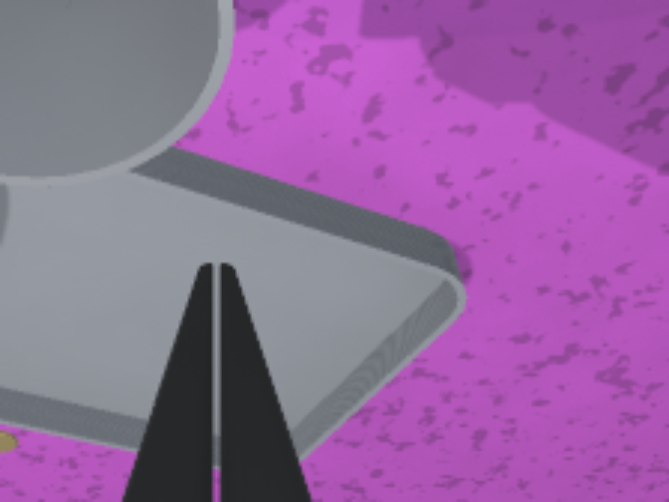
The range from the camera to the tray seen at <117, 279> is 0.357 metres.
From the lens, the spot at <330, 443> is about 0.488 metres away.
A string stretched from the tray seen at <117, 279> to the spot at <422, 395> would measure 0.180 metres.
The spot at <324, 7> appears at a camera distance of 0.270 metres.
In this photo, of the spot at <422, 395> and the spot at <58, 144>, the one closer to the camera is the spot at <58, 144>.
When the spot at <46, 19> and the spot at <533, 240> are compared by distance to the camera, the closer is the spot at <46, 19>.
